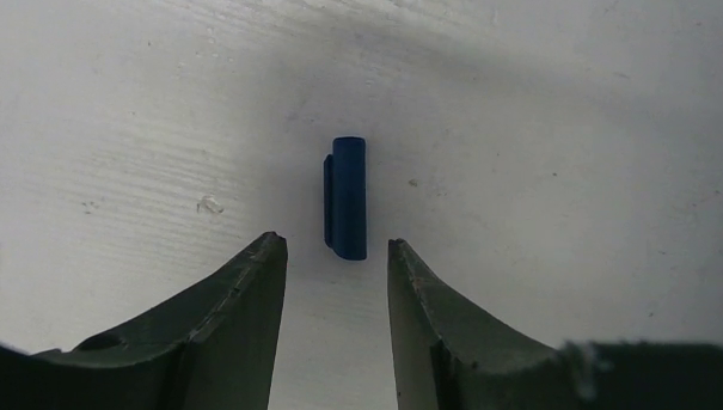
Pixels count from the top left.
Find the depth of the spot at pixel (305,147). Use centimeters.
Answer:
about 17.8 cm
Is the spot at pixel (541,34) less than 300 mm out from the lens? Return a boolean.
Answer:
true
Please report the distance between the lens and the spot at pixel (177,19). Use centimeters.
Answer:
about 16.2 cm
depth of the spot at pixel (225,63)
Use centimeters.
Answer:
about 16.7 cm
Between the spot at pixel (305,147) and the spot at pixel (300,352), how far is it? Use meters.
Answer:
about 0.080 m
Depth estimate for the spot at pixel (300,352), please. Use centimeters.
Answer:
about 20.1 cm
